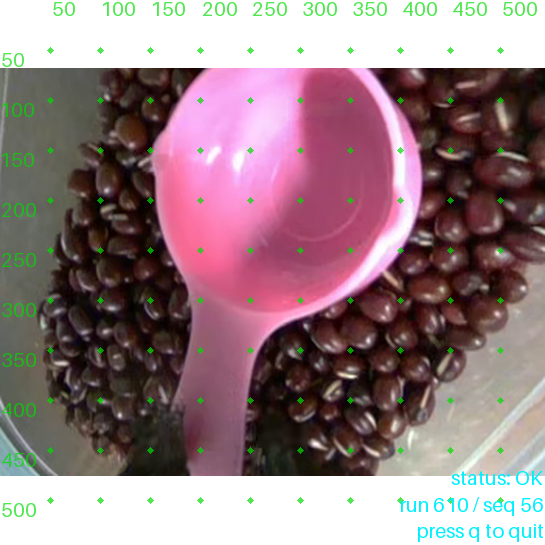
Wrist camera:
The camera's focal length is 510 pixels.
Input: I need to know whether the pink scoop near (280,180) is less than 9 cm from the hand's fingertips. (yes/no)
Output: Yes.
